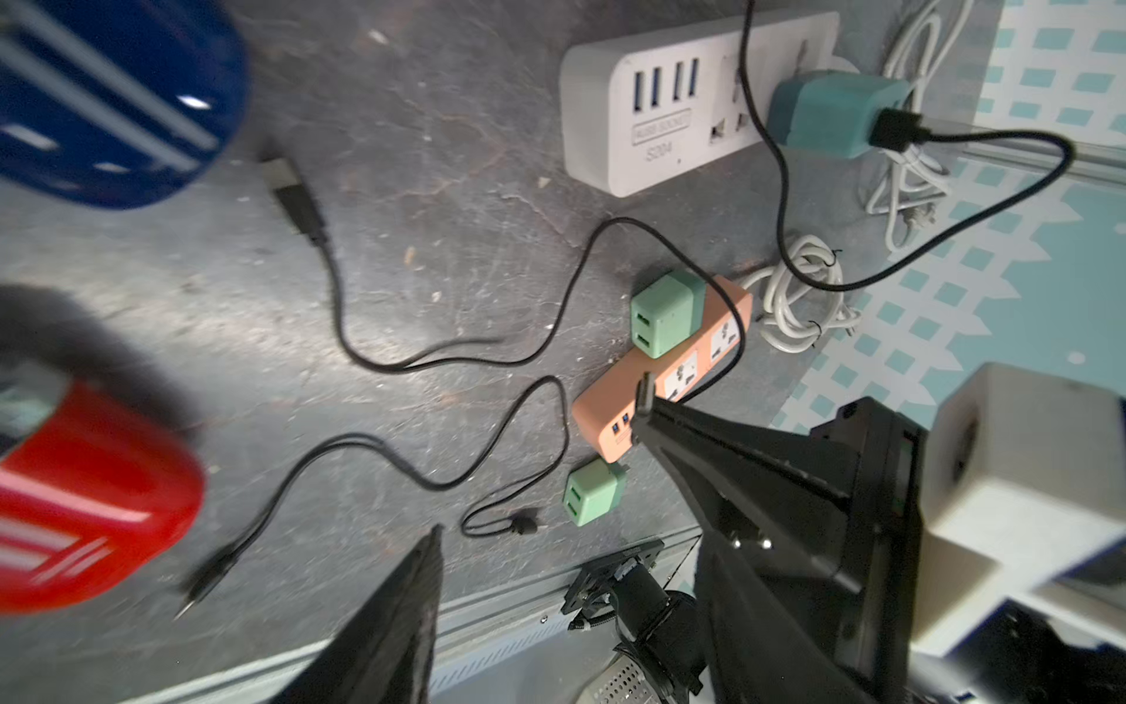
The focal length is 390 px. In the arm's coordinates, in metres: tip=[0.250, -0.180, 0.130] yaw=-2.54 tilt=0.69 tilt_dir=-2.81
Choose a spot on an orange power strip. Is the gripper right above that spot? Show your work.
Orange power strip: pixel (600, 409)
Going straight down, the gripper lands at: (400, 333)
Error right in the image ≈ 0.105 m
Error up in the image ≈ -0.095 m
Image right, in the arm's axes = (cos(yaw), sin(yaw)) = (cos(-2.54), sin(-2.54)) = (-0.824, -0.566)
Image up, in the arm's axes = (-sin(yaw), cos(yaw)) = (0.566, -0.824)
Move = error right · image right + error up · image up = 0.105 · (-0.824, -0.566) + (-0.095) · (0.566, -0.824) = (-0.140, 0.019) m
Goal = tip + move = (0.250, -0.180) + (-0.140, 0.019) = (0.110, -0.161) m
Distance to move = √((-0.140)² + 0.019²) = 0.141 m
Lined up (within 0.02 m)? 0.141 ≥ 0.02, so no
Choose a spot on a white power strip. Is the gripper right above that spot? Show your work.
White power strip: pixel (651, 94)
Going straight down, the gripper lands at: (400, 333)
Error right in the image ≈ 0.105 m
Error up in the image ≈ 0.078 m
Image right, in the arm's axes = (cos(yaw), sin(yaw)) = (cos(-2.54), sin(-2.54)) = (-0.824, -0.566)
Image up, in the arm's axes = (-sin(yaw), cos(yaw)) = (0.566, -0.824)
Move = error right · image right + error up · image up = 0.105 · (-0.824, -0.566) + 0.078 · (0.566, -0.824) = (-0.042, -0.124) m
Goal = tip + move = (0.250, -0.180) + (-0.042, -0.124) = (0.208, -0.304) m
Distance to move = √((-0.042)² + (-0.124)²) = 0.131 m
Lined up (within 0.02 m)? 0.131 ≥ 0.02, so no
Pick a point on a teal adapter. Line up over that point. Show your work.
Teal adapter: pixel (666, 309)
Going straight down, the gripper lands at: (400, 333)
Error right in the image ≈ 0.150 m
Error up in the image ≈ -0.035 m, ignoring height (the point only appears above the landing spot because of the viewpoint)
Image right, in the arm's axes = (cos(yaw), sin(yaw)) = (cos(-2.54), sin(-2.54)) = (-0.824, -0.566)
Image up, in the arm's axes = (-sin(yaw), cos(yaw)) = (0.566, -0.824)
Move = error right · image right + error up · image up = 0.150 · (-0.824, -0.566) + (-0.035) · (0.566, -0.824) = (-0.143, -0.056) m
Goal = tip + move = (0.250, -0.180) + (-0.143, -0.056) = (0.107, -0.236) m
Distance to move = √((-0.143)² + (-0.056)²) = 0.154 m
Already lined up (within 0.02 m)? 0.154 ≥ 0.02, so no
